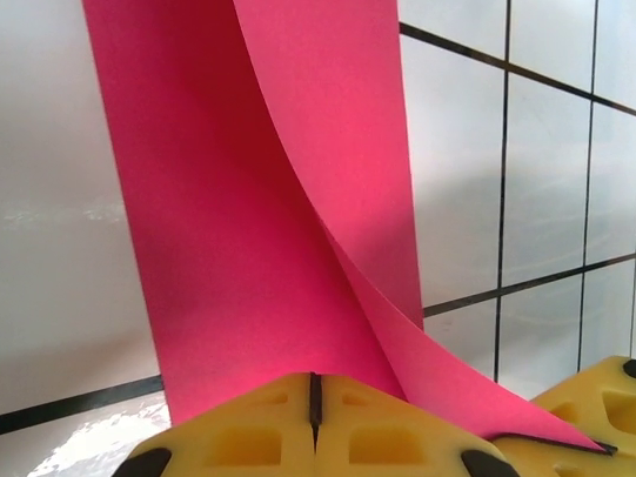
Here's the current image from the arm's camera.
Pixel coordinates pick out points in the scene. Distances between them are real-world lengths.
The vector from the spot at pixel column 367, row 66 to the spot at pixel column 201, row 392 has a length of 4.2 inches.
Of the spot at pixel column 520, row 68 and the spot at pixel column 343, row 29, the one with the larger depth is the spot at pixel column 520, row 68.
The z-distance from the camera to the spot at pixel column 367, row 66 is 5.7 inches.
The camera is separated from the spot at pixel column 201, row 392 by 4.6 inches.
